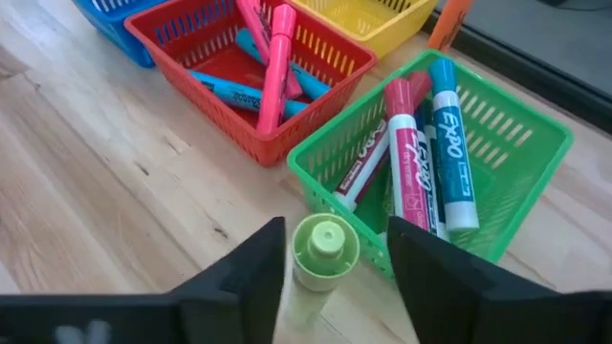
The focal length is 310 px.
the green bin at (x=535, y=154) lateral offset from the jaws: right by 5.7 inches
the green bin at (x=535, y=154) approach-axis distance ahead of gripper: 4.1 inches
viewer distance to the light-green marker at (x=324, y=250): 3.1 inches
